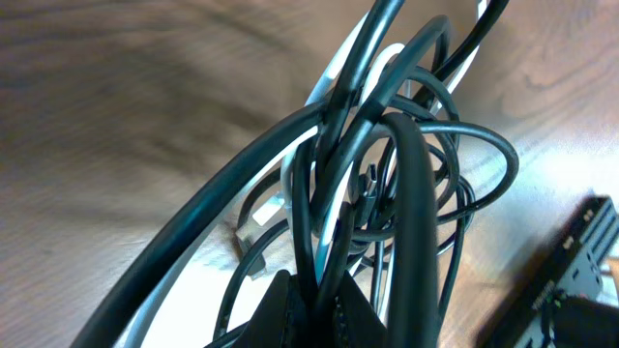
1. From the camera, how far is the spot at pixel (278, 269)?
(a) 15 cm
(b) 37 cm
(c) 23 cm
(c) 23 cm
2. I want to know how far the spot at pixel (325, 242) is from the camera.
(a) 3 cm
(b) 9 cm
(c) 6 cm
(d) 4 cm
(b) 9 cm
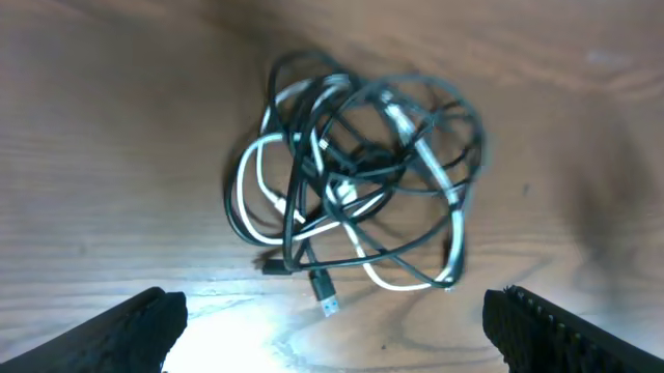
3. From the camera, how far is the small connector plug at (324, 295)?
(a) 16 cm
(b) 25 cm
(b) 25 cm
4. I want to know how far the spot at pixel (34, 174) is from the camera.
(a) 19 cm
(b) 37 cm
(a) 19 cm
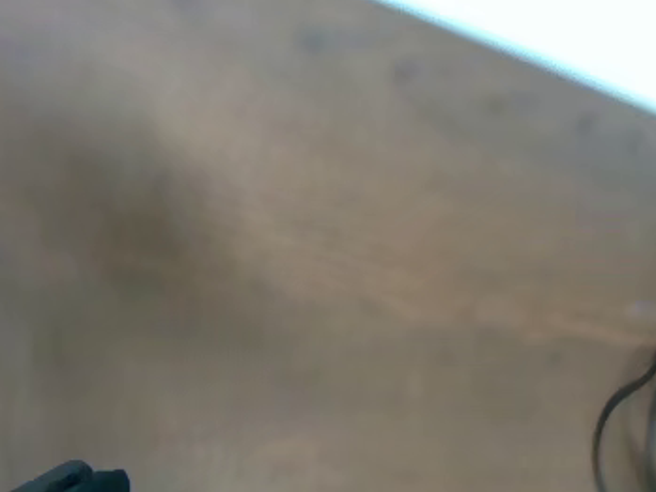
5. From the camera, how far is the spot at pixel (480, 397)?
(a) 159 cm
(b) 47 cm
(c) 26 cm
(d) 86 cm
(b) 47 cm
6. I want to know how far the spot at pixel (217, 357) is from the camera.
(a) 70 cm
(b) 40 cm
(b) 40 cm
